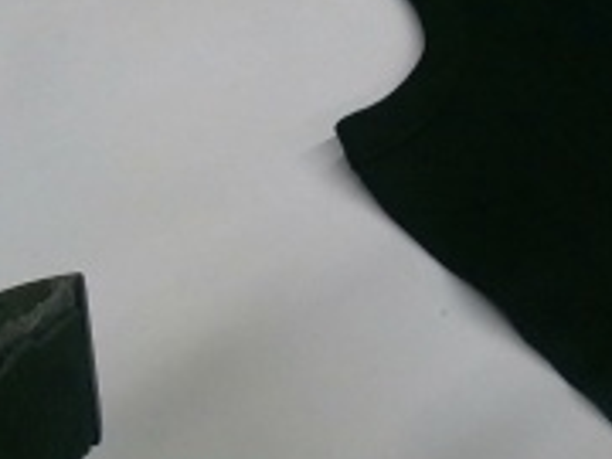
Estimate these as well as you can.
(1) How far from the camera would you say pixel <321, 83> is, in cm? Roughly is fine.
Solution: 29
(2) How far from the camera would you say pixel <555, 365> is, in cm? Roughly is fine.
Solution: 21
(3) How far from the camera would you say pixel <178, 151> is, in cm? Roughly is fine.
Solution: 27
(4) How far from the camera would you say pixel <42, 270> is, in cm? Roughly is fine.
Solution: 24
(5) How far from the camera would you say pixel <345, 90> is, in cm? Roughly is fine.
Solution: 28
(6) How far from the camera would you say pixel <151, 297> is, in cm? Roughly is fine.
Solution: 24
